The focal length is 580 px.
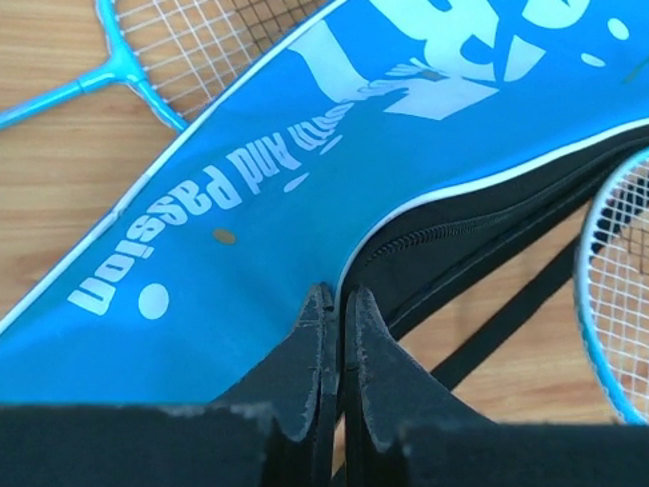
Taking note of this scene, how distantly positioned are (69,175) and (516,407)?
301 millimetres

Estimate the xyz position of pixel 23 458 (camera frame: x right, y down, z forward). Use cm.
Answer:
(-1.7, 1.2, 3.3)

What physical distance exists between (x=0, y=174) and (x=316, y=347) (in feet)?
0.783

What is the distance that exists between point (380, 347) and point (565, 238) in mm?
334

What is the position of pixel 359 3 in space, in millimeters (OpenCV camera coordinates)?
(20, -137, 323)

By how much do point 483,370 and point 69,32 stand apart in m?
0.306

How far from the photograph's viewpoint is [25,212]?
0.281 m

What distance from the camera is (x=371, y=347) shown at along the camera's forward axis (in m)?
0.102

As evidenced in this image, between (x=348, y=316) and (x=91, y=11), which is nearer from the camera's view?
(x=348, y=316)

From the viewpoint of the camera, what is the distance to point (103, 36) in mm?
297

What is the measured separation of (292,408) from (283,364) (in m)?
0.019

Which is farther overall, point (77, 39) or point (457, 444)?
point (77, 39)

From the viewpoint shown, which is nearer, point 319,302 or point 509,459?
point 509,459

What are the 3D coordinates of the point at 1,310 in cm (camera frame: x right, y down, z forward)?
(-15.1, 3.1, 27.5)

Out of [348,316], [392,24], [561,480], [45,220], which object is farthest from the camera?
[392,24]

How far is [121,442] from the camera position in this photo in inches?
1.31

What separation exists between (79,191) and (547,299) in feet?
0.973

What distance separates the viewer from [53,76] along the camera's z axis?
0.288 metres

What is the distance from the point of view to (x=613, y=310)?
1.342 ft

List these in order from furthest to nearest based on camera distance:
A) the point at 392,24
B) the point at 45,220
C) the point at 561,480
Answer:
1. the point at 392,24
2. the point at 45,220
3. the point at 561,480

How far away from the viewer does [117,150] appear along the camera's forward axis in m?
0.296

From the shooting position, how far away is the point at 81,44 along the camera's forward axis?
0.293 meters

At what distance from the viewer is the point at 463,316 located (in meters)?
0.363
